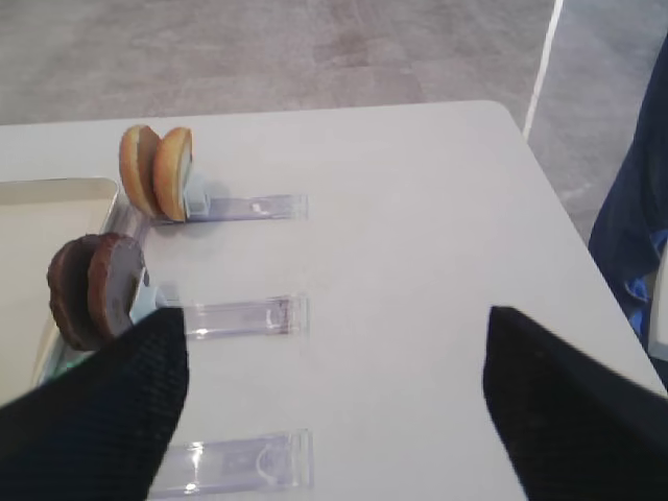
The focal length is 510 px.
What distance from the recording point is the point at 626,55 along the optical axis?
8.884 ft

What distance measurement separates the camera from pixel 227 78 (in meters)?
2.603

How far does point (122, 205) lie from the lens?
564 millimetres

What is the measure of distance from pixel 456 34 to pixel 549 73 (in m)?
0.624

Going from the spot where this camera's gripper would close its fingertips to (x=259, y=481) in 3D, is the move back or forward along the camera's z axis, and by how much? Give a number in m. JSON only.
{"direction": "forward", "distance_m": 0.230}

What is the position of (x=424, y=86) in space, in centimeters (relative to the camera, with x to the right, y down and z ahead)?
(42.9, -72.8, 250.8)

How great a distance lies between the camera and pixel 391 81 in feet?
8.339

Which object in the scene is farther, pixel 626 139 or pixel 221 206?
pixel 626 139

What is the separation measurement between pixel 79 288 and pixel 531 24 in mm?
3235

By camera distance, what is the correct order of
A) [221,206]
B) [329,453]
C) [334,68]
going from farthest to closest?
1. [334,68]
2. [221,206]
3. [329,453]

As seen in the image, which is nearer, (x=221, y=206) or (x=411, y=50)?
(x=221, y=206)

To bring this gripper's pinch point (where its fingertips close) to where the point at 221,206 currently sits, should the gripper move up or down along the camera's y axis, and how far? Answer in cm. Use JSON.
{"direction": "up", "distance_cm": 5.6}

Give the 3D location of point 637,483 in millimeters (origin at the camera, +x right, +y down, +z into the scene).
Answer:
(38, 31, 64)

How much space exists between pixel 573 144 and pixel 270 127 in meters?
1.800

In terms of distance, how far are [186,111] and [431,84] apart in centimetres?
118.5

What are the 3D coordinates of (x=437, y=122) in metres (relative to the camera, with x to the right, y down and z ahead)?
(0.133, -0.148, 0.673)

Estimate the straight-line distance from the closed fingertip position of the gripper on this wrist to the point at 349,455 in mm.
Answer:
274

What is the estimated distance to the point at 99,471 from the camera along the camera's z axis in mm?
80

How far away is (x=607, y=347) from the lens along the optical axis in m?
0.420

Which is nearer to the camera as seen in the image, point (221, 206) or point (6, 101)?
point (221, 206)

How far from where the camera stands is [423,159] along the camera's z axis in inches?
24.28

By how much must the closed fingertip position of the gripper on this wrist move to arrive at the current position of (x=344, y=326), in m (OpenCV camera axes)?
(0.007, 0.055, 0.320)

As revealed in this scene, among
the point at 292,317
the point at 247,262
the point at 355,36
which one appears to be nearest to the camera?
the point at 292,317

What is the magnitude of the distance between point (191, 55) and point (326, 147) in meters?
2.455

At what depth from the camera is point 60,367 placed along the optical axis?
413 millimetres

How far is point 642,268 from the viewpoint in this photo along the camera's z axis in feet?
3.904

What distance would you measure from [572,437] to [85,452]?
7.5cm
